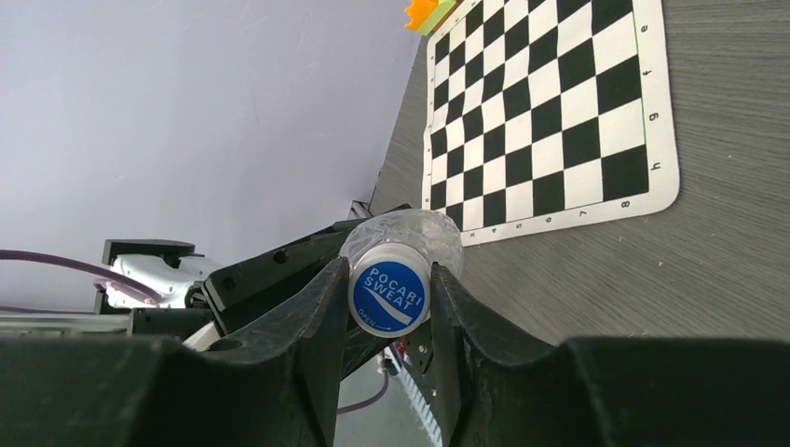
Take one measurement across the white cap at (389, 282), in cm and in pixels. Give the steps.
Physical size ≈ 3.4 cm
Opposite edges: (389, 243), (389, 337)
Size in pixels = 337 − 243 = 94 px
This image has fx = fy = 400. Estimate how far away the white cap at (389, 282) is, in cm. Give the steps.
Distance from the camera = focal length × physical size / size in pixels = 400 × 3.4 / 94 = 14.5 cm
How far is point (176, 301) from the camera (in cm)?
40.3
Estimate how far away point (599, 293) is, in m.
0.311
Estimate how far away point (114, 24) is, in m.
0.573
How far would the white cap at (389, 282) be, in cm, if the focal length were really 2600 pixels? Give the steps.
Distance from the camera = focal length × physical size / size in pixels = 2600 × 3.4 / 94 = 94.0 cm
